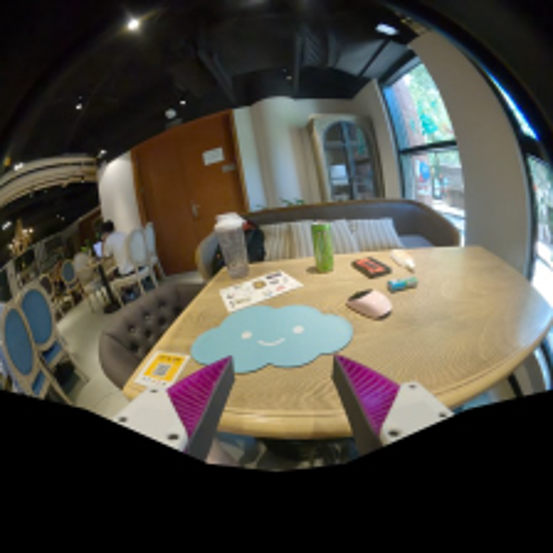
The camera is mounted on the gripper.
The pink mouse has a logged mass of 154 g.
Input: From the camera's point of view, is the mouse at 371,307 more than 30 centimetres away? True or false?
Output: true
Input: Find the difference in distance from the camera, the green bottle at 322,245 versus the wooden tabletop at 457,309. Use centimetres.
Output: Something like 28.3 centimetres.
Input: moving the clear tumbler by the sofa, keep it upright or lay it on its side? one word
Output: Upright
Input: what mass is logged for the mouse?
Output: 154 g
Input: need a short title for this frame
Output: Gripper at a café table
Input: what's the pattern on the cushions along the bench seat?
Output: The cushions have stripes running down them.
